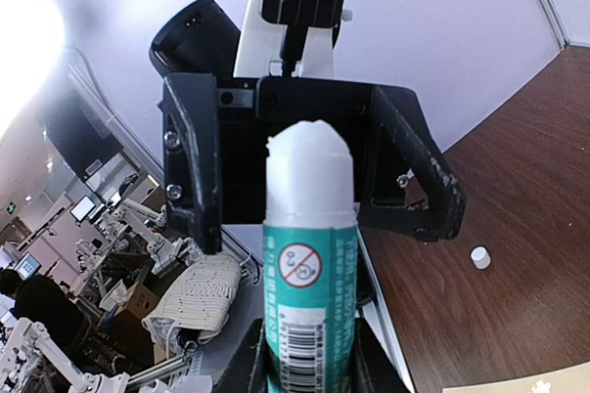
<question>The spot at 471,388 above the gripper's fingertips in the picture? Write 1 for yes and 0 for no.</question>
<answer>0.</answer>
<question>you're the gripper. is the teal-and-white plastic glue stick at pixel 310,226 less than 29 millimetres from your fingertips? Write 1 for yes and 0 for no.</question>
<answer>0</answer>
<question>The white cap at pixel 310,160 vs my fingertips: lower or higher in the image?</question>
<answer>The white cap at pixel 310,160 is higher in the image.</answer>
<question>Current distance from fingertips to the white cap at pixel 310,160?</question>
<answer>Distance is 5.8 centimetres.</answer>
